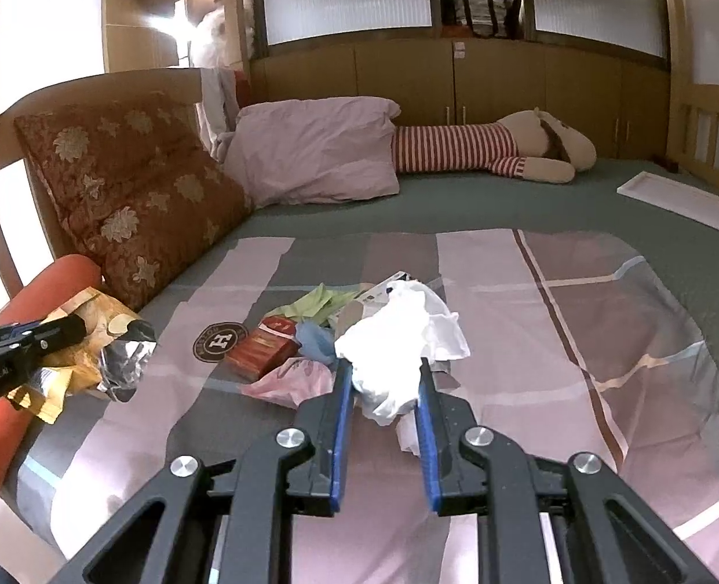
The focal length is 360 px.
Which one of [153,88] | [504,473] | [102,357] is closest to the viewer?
[504,473]

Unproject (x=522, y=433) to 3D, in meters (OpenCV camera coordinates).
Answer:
(0.146, 0.131, 0.283)

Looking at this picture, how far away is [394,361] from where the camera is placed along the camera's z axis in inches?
5.36

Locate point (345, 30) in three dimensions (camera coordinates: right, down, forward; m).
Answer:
(-0.081, -1.066, 1.178)

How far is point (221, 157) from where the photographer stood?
3.166 ft

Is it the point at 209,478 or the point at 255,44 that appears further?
the point at 255,44

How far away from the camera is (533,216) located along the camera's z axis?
69.0 cm

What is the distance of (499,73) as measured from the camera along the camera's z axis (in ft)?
3.69

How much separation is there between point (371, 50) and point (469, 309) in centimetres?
120.0

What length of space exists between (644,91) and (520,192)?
1.03 meters

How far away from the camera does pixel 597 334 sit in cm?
37.1

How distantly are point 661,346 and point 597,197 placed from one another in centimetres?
61.9

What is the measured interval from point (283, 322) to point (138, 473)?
0.832 feet

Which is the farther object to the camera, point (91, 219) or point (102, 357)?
point (91, 219)

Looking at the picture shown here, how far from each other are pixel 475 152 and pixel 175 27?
160.2cm

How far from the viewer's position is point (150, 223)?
22.12 inches

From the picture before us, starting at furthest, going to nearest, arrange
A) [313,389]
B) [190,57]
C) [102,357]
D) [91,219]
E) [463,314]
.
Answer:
[190,57], [91,219], [463,314], [313,389], [102,357]

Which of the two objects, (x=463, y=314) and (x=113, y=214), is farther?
(x=113, y=214)

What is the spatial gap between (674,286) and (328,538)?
606 millimetres

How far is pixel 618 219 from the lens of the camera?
2.133 ft

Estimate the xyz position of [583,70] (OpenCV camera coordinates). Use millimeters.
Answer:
(900, -904, 1036)

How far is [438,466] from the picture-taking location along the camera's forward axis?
7.0 centimetres

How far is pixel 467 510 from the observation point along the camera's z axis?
63 millimetres
